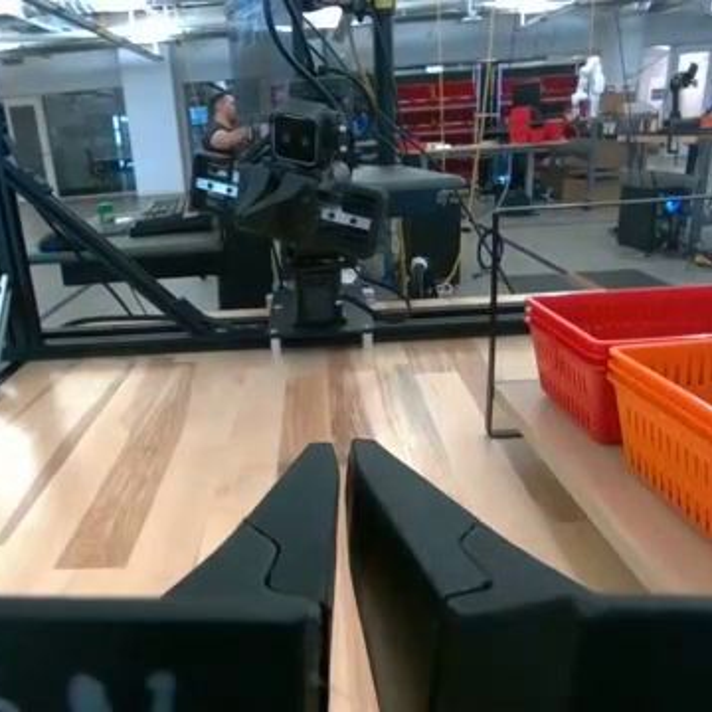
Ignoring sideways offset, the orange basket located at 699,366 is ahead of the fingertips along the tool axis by 24.6 cm.
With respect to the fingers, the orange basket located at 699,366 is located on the right.
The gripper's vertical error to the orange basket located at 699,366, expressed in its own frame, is 7.7 cm down.
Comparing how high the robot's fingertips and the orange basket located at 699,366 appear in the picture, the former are lower.
